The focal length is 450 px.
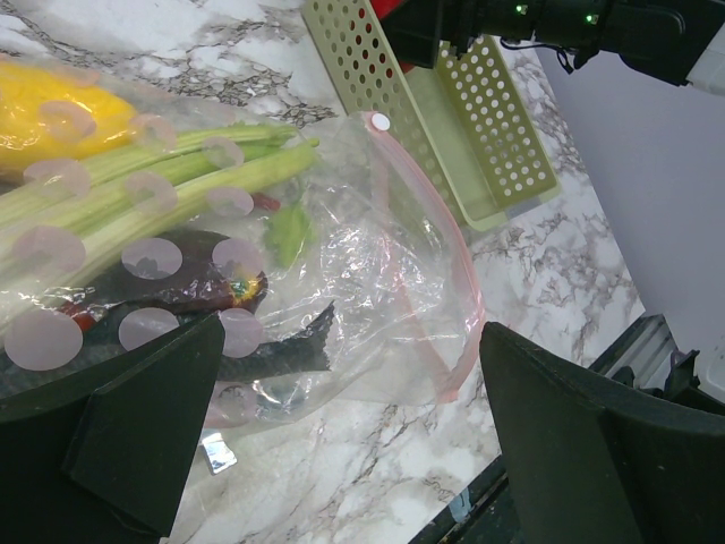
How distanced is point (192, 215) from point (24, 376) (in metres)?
0.104

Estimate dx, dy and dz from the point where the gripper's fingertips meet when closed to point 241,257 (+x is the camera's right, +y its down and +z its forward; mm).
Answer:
(-59, -29, 84)

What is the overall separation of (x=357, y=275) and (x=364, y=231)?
0.034 meters

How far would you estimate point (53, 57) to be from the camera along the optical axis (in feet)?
0.952

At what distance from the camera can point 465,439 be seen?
0.423m

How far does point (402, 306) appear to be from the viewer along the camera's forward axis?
27.6cm

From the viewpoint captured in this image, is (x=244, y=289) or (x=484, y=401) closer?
(x=244, y=289)

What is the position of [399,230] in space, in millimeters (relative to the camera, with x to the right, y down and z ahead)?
(23, -32, 300)

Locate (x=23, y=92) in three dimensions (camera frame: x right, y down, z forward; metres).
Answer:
(-0.168, -0.091, 0.215)

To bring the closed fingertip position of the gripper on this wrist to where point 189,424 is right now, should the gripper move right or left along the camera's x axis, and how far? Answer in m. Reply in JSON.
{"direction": "left", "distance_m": 0.043}

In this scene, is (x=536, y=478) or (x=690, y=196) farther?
(x=690, y=196)

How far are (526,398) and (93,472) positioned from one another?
9.2cm

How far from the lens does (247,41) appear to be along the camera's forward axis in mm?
396

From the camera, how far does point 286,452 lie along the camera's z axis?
1.023 ft

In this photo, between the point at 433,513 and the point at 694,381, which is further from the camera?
the point at 694,381

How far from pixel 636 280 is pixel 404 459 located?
66.2cm

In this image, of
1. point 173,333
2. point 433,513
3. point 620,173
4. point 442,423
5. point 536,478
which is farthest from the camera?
point 620,173

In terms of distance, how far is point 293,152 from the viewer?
31.8 centimetres

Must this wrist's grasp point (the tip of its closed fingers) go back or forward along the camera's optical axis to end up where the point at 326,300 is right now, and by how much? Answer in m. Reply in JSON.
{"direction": "forward", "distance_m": 0.114}

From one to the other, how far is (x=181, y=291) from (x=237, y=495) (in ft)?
0.498

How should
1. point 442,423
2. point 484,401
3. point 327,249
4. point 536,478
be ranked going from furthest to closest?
point 484,401, point 442,423, point 327,249, point 536,478

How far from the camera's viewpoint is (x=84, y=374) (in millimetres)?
94

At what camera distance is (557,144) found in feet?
2.480

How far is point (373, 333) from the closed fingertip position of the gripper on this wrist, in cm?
12.3

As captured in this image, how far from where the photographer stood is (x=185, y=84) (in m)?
0.345

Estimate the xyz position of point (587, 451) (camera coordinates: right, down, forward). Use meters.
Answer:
(0.038, 0.030, 0.076)

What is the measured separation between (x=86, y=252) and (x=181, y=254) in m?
0.041
